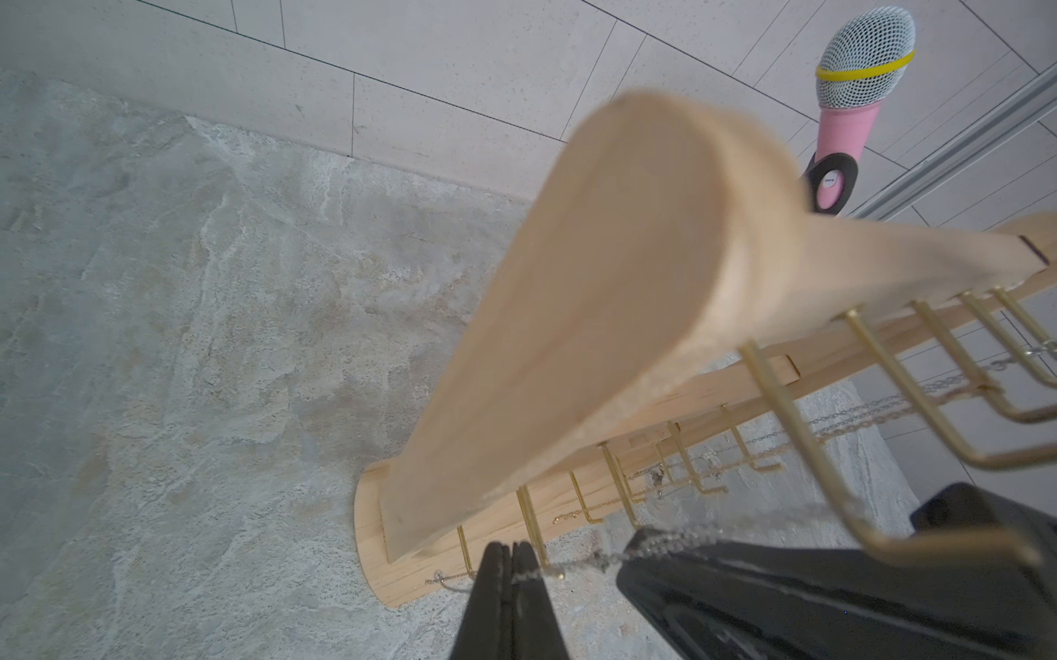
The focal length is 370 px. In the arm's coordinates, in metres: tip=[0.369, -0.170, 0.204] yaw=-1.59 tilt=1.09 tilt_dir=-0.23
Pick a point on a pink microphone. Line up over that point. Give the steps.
Pink microphone: pixel (867, 56)
Going straight down, the gripper lands at: (406, 586)
Error right in the image ~ 0.216 m
Error up in the image ~ 0.271 m
Image right, in the arm's axes = (cos(yaw), sin(yaw)) = (cos(-1.59), sin(-1.59)) = (-0.019, -1.000)
Image up, in the arm's axes = (-sin(yaw), cos(yaw)) = (1.000, -0.019)
Move = error right * image right + error up * image up = 0.216 * (-0.019, -1.000) + 0.271 * (1.000, -0.019) = (0.267, -0.221) m
New position = tip + move = (0.369, -0.170) + (0.267, -0.221) = (0.636, -0.391) m
Length of the move = sqrt(0.267**2 + (-0.221)**2) = 0.347 m
Lined up to begin with (within 0.02 m)? 0.347 >= 0.02, so no
